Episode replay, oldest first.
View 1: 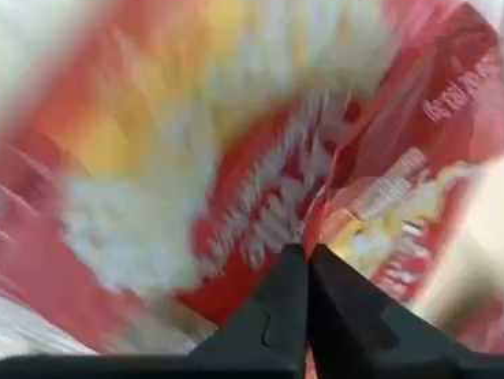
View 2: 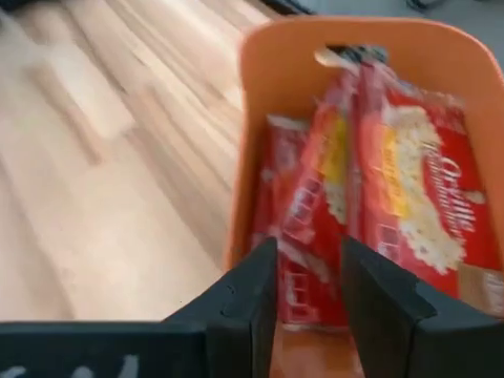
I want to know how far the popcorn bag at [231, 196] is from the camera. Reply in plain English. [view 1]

The popcorn bag at [231, 196] lies at roughly 133 millimetres from the camera.

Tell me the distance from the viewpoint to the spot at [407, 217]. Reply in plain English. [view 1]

The spot at [407, 217] has a depth from the camera of 150 millimetres.

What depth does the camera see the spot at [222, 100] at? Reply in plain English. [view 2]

Seen from the camera, the spot at [222, 100] lies at a depth of 392 millimetres.

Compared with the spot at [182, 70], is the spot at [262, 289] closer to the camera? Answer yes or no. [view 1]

yes

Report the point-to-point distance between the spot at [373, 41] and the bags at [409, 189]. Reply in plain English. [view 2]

From the spot at [373, 41] to the bags at [409, 189] it is 144 millimetres.

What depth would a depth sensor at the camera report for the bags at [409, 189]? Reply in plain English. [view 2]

The camera depth at the bags at [409, 189] is 199 millimetres.

